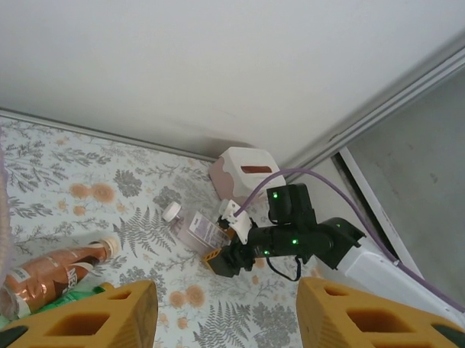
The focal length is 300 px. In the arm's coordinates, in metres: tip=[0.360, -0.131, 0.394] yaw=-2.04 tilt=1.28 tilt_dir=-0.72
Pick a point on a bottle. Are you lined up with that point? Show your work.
Bottle: at (35, 284)
Where the gripper would land, going straight down: below the image
Offset right in the image ≈ -0.023 m
Offset up in the image ≈ 0.109 m
Image right, in the arm's axes = (cos(yaw), sin(yaw)) = (cos(-2.04), sin(-2.04)) = (-0.452, -0.892)
Image up, in the arm's axes = (-sin(yaw), cos(yaw)) = (0.892, -0.452)
Move = offset right × image right + offset up × image up = -0.023 × (-0.452, -0.892) + 0.109 × (0.892, -0.452) = (0.108, -0.029) m
Target = tip + move = (0.360, -0.131) + (0.108, -0.029) = (0.468, -0.160) m
Distance to move = √(0.108² + (-0.029)²) = 0.112 m
Lined up (within 0.02 m)? 0.112 ≥ 0.02, so no
